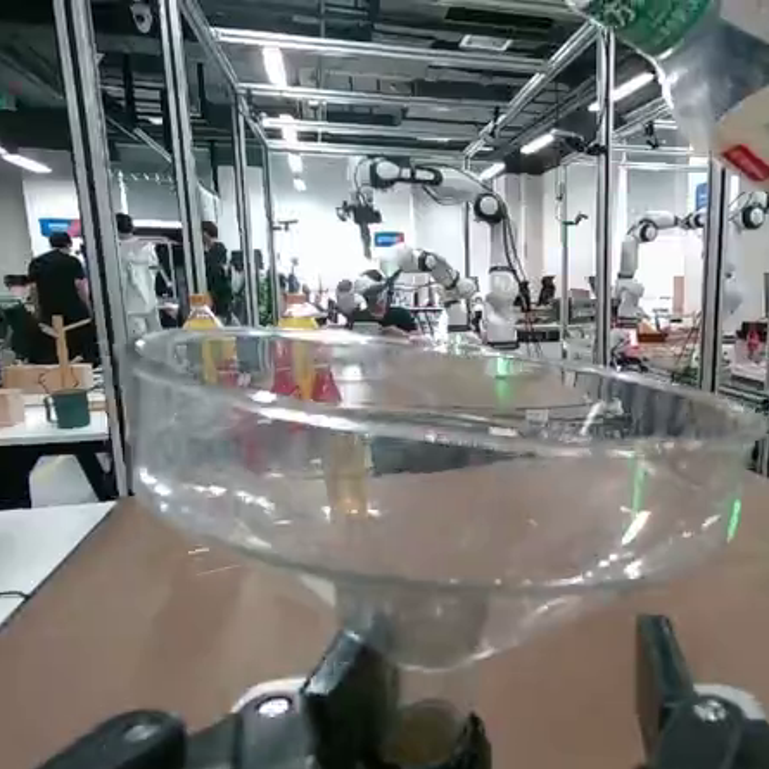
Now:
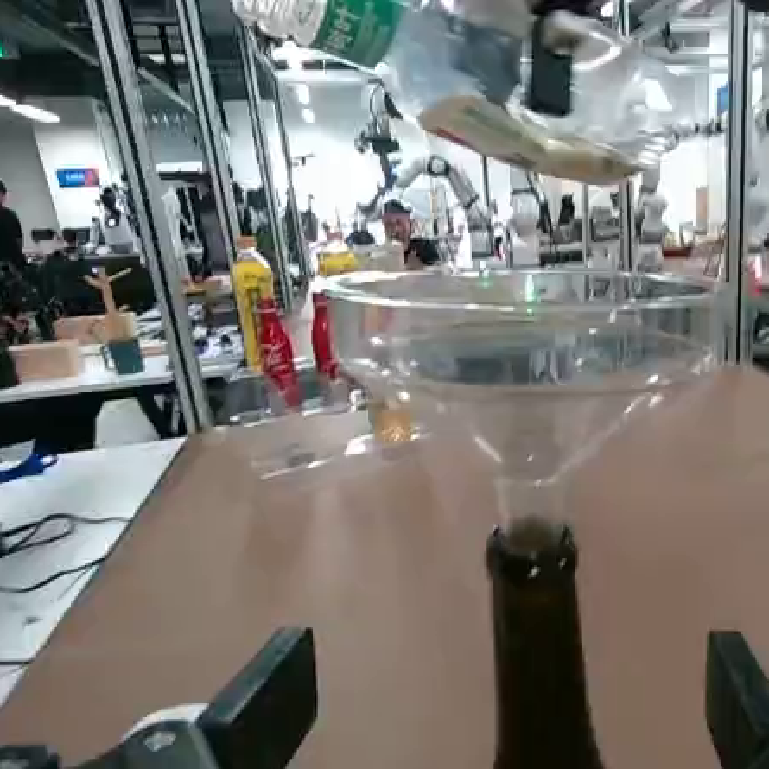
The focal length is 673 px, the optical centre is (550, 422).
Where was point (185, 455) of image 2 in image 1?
[111, 522]
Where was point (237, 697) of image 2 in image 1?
on the gripper
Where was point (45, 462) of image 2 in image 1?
out of view
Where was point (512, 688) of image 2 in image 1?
out of view
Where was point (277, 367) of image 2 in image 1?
hidden
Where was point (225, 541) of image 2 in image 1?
[133, 626]
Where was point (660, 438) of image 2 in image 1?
hidden
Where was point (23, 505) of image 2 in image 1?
out of view
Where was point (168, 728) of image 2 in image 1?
on the gripper
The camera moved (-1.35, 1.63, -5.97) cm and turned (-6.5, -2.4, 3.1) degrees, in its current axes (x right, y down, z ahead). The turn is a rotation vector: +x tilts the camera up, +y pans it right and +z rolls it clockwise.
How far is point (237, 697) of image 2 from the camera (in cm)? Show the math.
In image 1: it moves with the camera, so can't triangulate
Depth by eye ≈ 11.1 cm
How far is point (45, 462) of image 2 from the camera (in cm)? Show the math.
In image 1: out of view, so can't triangulate
Depth by eye ≈ 120.5 cm
